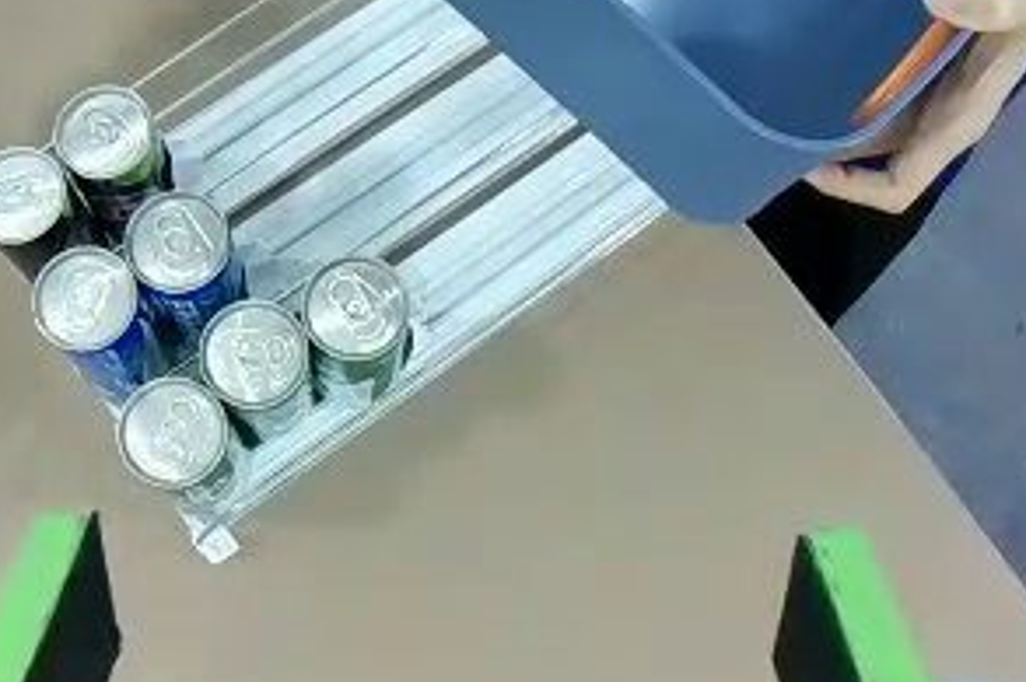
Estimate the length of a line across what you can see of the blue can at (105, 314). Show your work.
Actual size ≈ 4.6 cm
Opposite edges: (68, 352), (135, 285)
Size in the image = √((135 − 68)² + (352 − 285)²) = 95 px
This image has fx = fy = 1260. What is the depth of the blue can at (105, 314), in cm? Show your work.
Depth = focal length × actual size / size in the image = 1260 × 4.6 / 95 = 61.0 cm
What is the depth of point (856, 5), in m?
0.536
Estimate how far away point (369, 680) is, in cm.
66.9
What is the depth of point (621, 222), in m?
0.757
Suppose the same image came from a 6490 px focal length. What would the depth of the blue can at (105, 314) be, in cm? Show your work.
Depth = focal length × actual size / size in the image = 6490 × 4.6 / 95 = 314.3 cm
